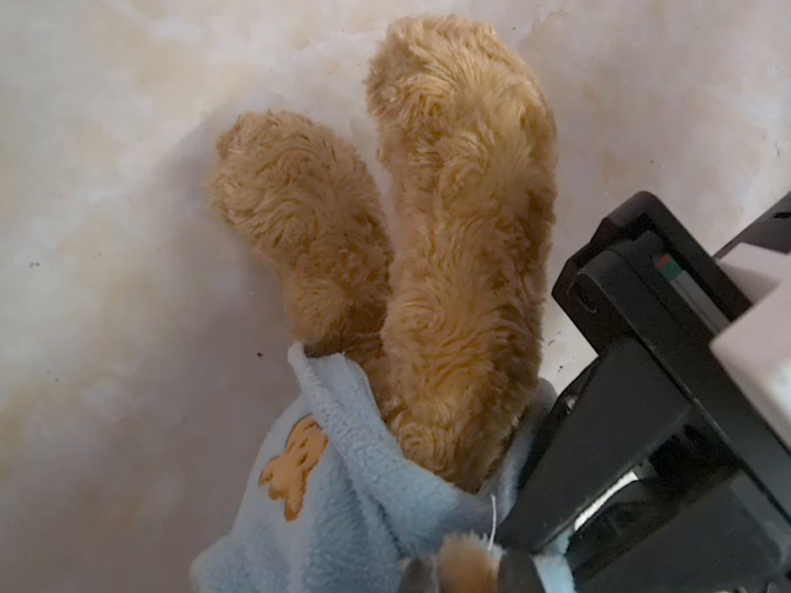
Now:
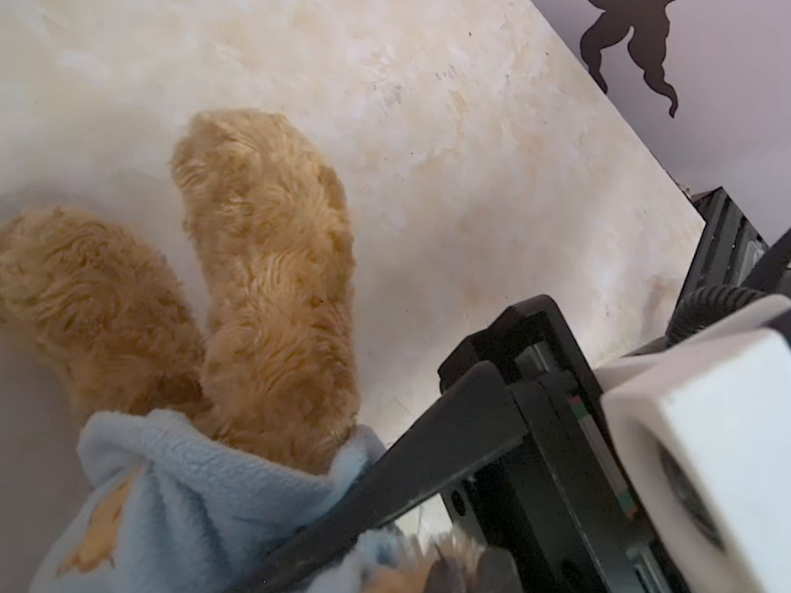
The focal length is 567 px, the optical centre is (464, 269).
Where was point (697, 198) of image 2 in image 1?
out of view
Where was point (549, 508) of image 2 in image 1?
moved
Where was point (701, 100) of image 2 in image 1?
out of view
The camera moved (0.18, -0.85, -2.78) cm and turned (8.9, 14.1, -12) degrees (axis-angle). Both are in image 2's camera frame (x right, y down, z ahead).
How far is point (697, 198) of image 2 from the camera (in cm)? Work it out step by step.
Match in image 1: out of view, so can't triangulate
Depth ≈ 70.2 cm
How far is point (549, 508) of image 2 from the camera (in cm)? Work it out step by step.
Match in image 1: it moved, so can't triangulate
Depth ≈ 13.8 cm
